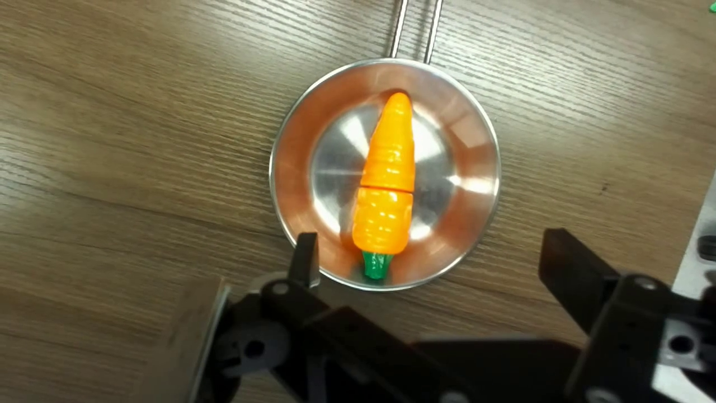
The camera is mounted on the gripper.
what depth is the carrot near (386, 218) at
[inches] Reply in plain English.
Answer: Roughly 9.5 inches.
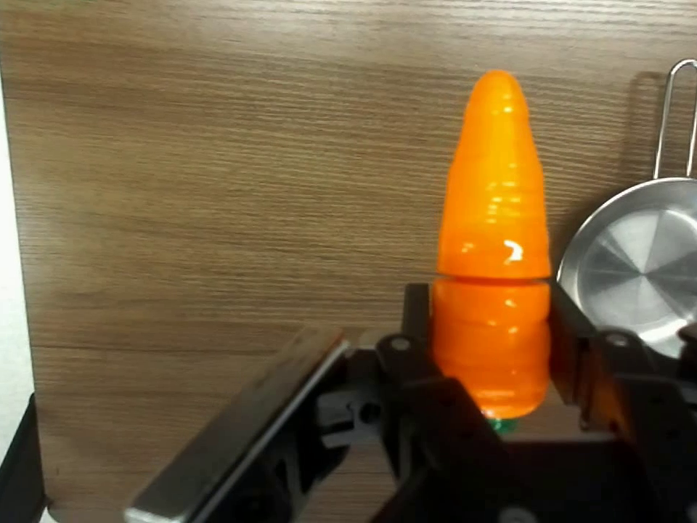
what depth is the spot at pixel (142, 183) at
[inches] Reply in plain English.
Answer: Roughly 14.0 inches.
